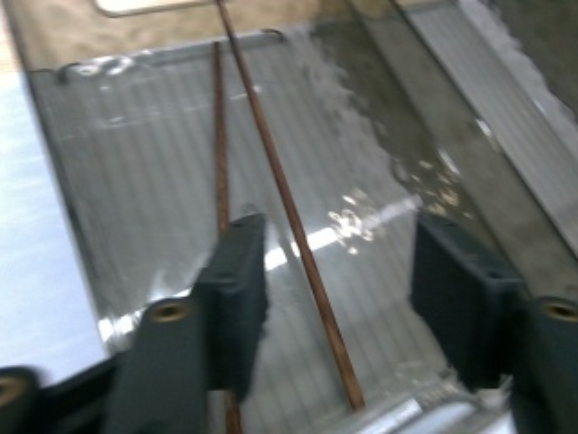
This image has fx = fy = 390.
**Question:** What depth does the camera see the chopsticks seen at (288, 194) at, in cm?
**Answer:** 22.6cm

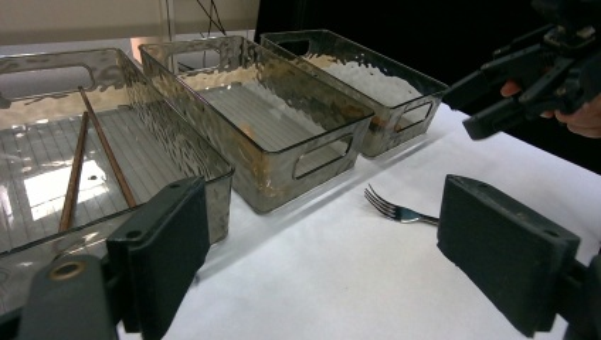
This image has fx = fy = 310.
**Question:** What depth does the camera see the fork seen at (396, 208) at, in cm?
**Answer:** 33.3cm

